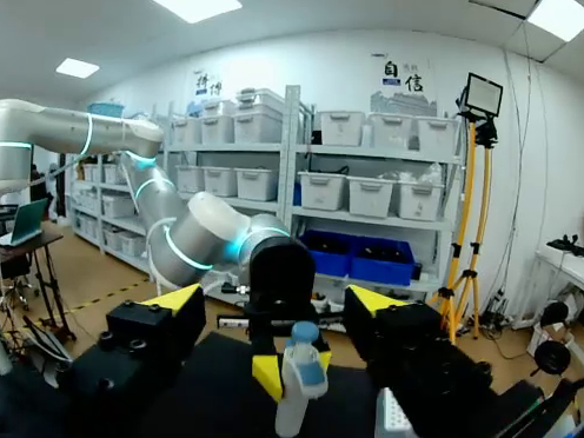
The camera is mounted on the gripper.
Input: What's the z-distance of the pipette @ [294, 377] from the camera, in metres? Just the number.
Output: 0.144
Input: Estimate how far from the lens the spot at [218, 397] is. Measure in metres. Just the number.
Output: 0.376
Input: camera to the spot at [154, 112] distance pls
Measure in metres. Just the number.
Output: 1.869
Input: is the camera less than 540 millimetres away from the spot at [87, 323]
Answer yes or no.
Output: No
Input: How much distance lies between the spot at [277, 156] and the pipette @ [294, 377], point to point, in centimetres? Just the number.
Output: 208.3
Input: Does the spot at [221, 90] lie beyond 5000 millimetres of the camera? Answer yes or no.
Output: No
